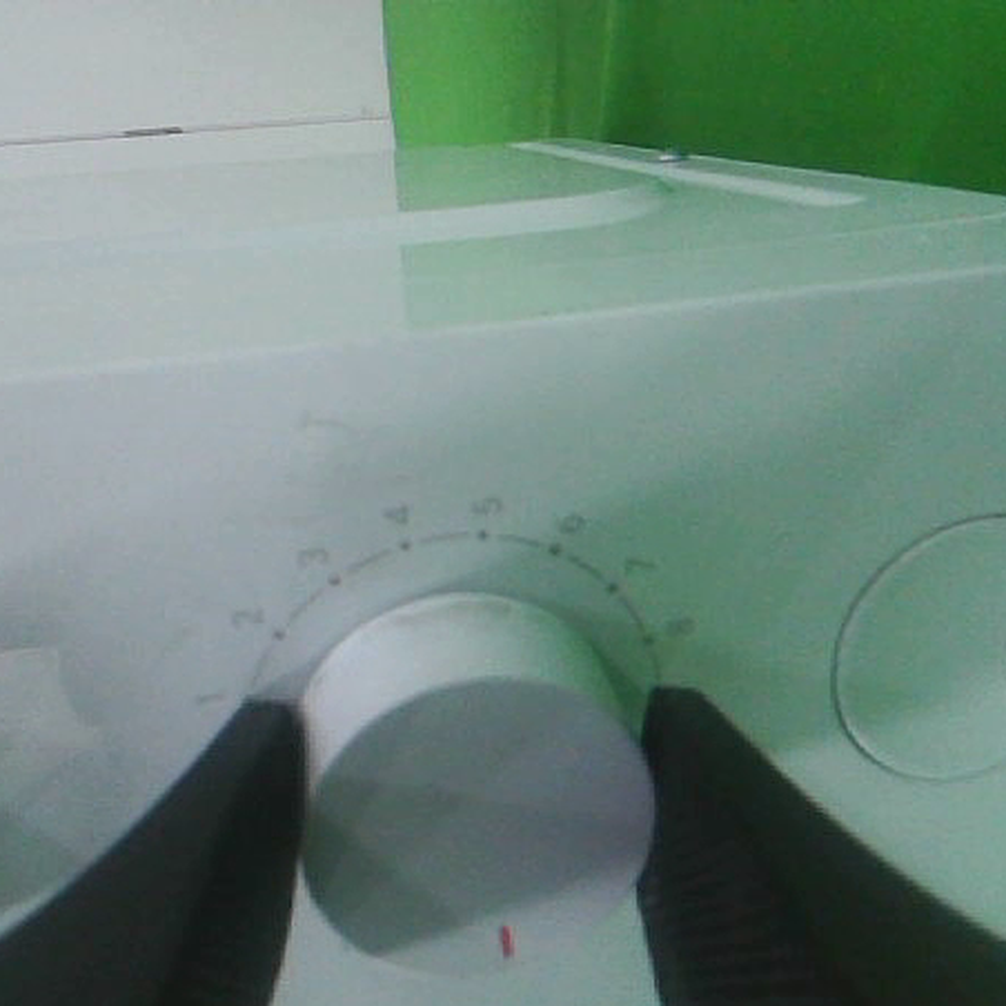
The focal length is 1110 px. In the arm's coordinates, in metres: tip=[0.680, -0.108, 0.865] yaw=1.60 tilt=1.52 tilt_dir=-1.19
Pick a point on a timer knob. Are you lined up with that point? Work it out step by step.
Timer knob: at (461, 829)
Spot straight below the gripper: (451, 783)
Offset right in the picture ≈ 0.010 m
Offset up in the picture ≈ 0.008 m, after correcting for the viewing angle (in raw pixels, the point is below the landing spot)
Picture right, in the arm's axes = (cos(yaw), sin(yaw)) = (cos(1.60), sin(1.60)) = (-0.029, 1.000)
Picture up, in the arm's axes = (-sin(yaw), cos(yaw)) = (-1.000, -0.029)
Move = offset right * picture right + offset up * picture up = 0.010 * (-0.029, 1.000) + 0.008 * (-1.000, -0.029) = (-0.008, 0.010) m
Goal = tip + move = (0.680, -0.108) + (-0.008, 0.010) = (0.672, -0.098) m
Length of the move = sqrt((-0.008)^2 + 0.010^2) = 0.013 m
Lined up (within 0.02 m)? 0.013 < 0.02, so yes
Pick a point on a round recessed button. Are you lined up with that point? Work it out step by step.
Round recessed button: at (971, 648)
Spot straight below the gripper: (451, 783)
Offset right in the picture ≈ -0.013 m, after correcting for the viewing angle (in raw pixels, the point is right of the landing spot)
Offset up in the picture ≈ 0.003 m
Picture right, in the arm's axes = (cos(yaw), sin(yaw)) = (cos(1.60), sin(1.60)) = (-0.029, 1.000)
Picture up, in the arm's axes = (-sin(yaw), cos(yaw)) = (-1.000, -0.029)
Move = offset right * picture right + offset up * picture up = -0.013 * (-0.029, 1.000) + 0.003 * (-1.000, -0.029) = (-0.003, -0.013) m
Goal = tip + move = (0.680, -0.108) + (-0.003, -0.013) = (0.677, -0.121) m
Length of the move = sqrt((-0.003)^2 + (-0.013)^2) = 0.013 m
Lined up (within 0.02 m)? 0.013 < 0.02, so yes
